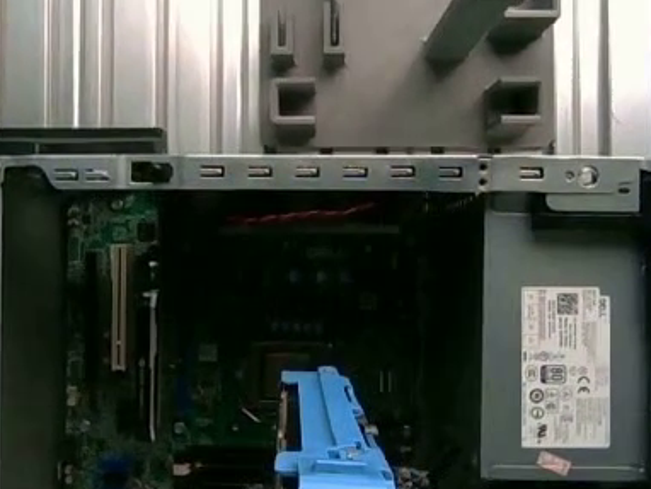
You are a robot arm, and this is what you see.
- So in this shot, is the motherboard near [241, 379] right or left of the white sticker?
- left
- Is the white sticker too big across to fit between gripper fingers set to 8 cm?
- no
